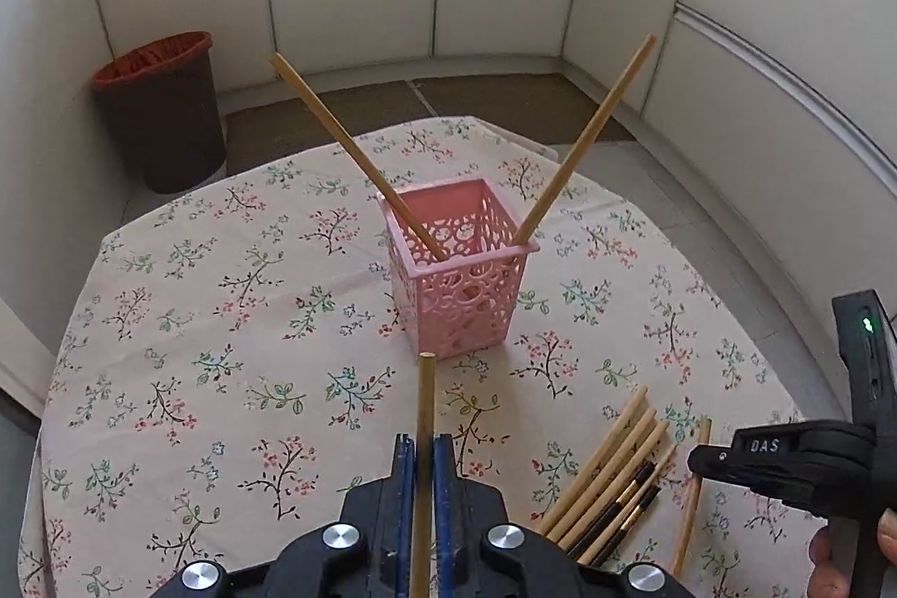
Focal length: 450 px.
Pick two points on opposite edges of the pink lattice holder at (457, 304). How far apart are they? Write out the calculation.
Actual span ≈ 11.8 cm
Edge pixels: (449, 180), (480, 348)
Apparent span = √((480 - 449)² + (348 - 180)²) = 171 px
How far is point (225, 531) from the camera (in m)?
0.25
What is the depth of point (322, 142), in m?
0.92
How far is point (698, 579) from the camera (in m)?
0.23
